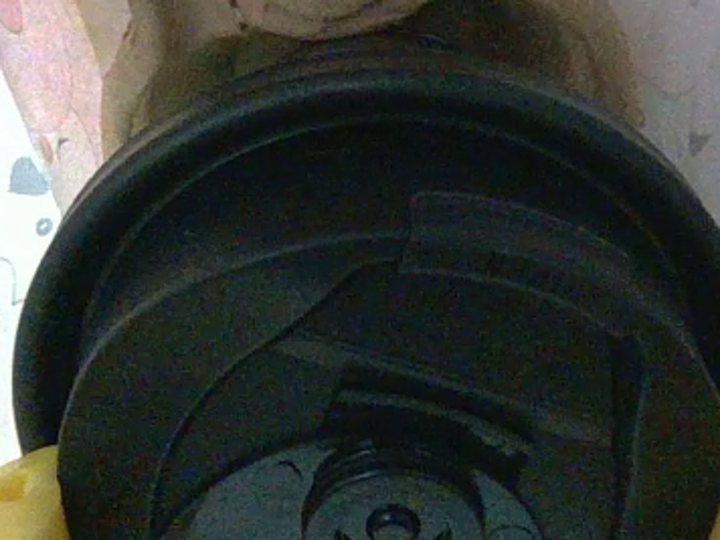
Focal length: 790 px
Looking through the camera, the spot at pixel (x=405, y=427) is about 71 mm away.
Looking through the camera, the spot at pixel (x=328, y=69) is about 73 mm away.
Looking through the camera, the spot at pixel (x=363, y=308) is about 67 mm away.
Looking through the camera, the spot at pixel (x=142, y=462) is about 74 mm away.
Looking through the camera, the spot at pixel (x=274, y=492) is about 75 mm away.
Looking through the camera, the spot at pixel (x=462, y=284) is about 66 mm away.
